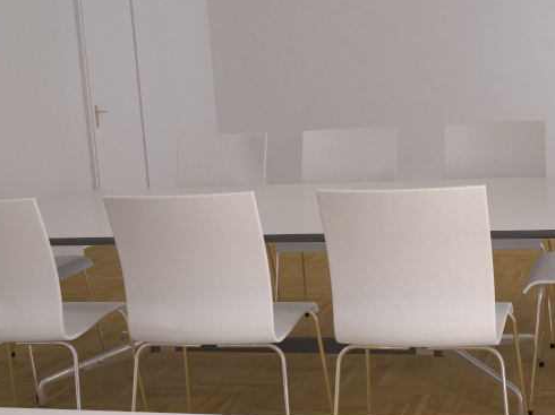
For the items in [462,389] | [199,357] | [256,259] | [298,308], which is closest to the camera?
[256,259]

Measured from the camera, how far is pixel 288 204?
13.0 feet

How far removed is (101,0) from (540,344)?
475cm

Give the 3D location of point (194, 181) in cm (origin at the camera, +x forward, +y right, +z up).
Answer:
(510, -41, 13)

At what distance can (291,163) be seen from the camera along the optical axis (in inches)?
379

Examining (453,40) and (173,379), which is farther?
(453,40)

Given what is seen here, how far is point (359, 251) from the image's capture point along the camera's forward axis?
2830mm

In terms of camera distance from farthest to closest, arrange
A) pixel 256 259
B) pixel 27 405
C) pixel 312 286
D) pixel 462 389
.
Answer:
pixel 312 286 → pixel 27 405 → pixel 462 389 → pixel 256 259

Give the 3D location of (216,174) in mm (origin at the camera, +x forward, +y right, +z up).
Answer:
(5070, -300, 165)

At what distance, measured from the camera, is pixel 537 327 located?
11.2 ft

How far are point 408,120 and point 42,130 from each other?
3.72 metres

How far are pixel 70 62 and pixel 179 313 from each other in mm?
4615

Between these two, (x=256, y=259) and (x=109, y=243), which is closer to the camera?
(x=256, y=259)

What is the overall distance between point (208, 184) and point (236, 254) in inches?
84.5

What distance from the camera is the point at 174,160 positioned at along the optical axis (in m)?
8.90

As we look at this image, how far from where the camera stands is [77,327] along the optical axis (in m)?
3.38

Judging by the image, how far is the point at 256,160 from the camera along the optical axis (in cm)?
499

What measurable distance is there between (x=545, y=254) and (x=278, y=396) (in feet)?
3.83

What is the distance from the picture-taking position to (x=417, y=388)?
3.84m

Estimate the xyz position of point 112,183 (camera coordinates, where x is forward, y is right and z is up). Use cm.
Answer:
(780, -125, 18)

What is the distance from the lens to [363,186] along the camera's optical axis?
4.31 metres

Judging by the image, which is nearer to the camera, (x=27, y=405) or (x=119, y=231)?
(x=119, y=231)

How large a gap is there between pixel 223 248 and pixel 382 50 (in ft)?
21.3
